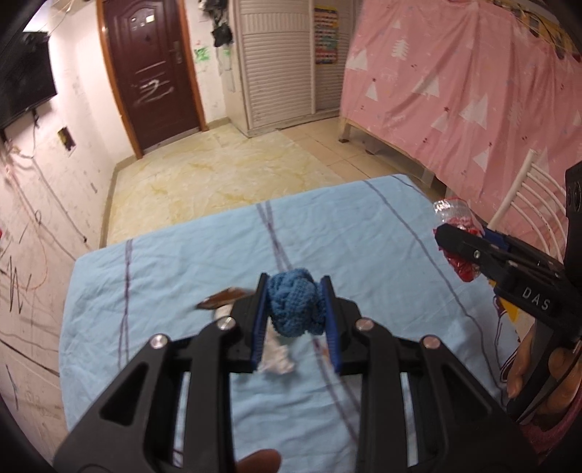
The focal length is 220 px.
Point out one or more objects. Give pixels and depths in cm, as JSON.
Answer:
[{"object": "blue-sheeted table", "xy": [163, 276], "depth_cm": 22.7}, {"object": "brown wrapper", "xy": [222, 298], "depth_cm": 18.3}, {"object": "white crumpled tissue", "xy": [274, 354], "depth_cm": 16.2}, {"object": "blue knitted ball", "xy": [295, 306], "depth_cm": 9.3}, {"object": "pink-draped bed", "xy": [454, 91], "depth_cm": 87.9}]

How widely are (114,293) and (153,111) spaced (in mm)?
2414

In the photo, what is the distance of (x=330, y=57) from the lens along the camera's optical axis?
5.899 feet

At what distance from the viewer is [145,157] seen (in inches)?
77.78

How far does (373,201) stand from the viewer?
11.80 inches

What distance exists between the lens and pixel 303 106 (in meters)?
2.069

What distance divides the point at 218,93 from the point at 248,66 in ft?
2.316

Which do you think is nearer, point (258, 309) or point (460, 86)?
point (258, 309)

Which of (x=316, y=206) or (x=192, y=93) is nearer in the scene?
(x=316, y=206)

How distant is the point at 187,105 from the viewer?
77.05 inches

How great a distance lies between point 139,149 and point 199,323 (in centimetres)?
255.2

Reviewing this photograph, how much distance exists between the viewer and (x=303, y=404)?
0.145 meters

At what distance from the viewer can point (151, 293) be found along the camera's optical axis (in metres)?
0.212

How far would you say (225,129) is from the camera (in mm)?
2200

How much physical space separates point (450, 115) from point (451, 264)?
137.4cm

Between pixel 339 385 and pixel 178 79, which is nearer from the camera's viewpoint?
pixel 339 385

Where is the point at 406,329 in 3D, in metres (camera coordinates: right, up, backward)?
(0.109, -0.097, -0.184)

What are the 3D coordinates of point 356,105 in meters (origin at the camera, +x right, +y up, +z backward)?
(0.489, 0.992, -1.539)
